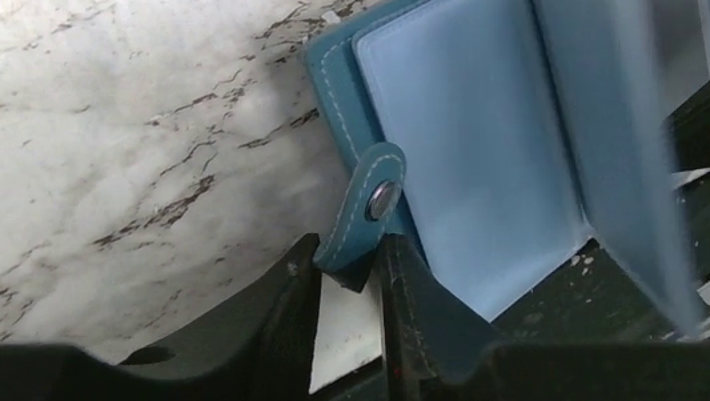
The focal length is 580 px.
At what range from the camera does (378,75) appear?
14.0cm

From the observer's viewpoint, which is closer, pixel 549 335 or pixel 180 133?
pixel 180 133

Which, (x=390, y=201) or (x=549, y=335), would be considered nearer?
(x=390, y=201)

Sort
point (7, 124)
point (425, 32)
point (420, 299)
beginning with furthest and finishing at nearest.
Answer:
point (425, 32) > point (7, 124) > point (420, 299)

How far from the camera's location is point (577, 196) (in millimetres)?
182

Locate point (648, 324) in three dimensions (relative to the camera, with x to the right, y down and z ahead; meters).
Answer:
(0.120, 0.050, 0.232)

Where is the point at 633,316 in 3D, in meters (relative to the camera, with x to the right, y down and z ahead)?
(0.112, 0.046, 0.228)

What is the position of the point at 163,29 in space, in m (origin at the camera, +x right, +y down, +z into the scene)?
(-0.043, -0.038, 0.130)

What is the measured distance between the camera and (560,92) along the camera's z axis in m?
0.164

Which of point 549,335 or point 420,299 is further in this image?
point 549,335

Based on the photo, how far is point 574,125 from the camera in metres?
0.163

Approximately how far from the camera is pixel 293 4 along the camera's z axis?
0.140 metres

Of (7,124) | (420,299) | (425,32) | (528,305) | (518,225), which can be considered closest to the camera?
(420,299)

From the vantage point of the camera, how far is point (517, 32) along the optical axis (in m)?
0.157

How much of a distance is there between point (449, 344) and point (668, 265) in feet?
0.264

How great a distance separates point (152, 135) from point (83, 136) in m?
0.014

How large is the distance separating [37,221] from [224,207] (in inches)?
1.61

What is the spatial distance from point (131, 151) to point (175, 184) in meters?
0.013

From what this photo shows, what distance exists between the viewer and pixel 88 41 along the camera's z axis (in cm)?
12.4

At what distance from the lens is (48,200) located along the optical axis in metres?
0.129

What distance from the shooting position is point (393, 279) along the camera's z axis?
10.9cm

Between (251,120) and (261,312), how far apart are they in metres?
0.064

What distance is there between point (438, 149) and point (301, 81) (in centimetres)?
4.0
